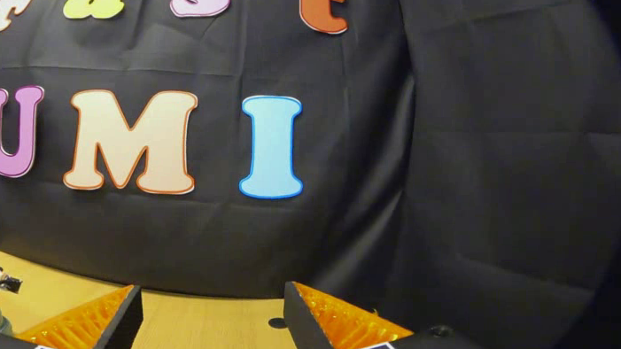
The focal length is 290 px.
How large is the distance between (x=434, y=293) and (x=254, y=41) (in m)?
0.99

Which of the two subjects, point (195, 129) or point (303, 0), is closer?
point (195, 129)

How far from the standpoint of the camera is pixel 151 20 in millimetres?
608

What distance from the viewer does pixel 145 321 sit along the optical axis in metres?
0.49

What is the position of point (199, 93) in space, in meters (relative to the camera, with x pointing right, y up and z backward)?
(-0.276, 0.240, -0.660)

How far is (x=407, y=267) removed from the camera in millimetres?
849

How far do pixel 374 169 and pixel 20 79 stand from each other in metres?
1.12

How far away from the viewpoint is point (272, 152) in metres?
0.73

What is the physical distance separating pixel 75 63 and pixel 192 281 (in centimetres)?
77.4

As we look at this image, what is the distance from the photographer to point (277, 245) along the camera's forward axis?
740mm

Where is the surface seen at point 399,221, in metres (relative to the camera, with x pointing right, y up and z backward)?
(0.308, -0.176, -0.915)

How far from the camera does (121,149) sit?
57.5cm

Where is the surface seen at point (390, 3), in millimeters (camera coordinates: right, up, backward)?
(400, 755, -936)

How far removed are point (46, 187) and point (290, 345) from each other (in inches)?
29.94

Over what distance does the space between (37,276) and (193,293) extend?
46.1cm

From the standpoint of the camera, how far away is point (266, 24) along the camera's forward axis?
733 mm

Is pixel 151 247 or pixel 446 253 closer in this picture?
pixel 151 247

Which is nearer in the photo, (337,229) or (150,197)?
(150,197)

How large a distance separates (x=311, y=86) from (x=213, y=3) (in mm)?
414

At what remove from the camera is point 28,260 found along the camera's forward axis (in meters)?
0.49

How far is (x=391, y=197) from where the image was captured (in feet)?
2.98
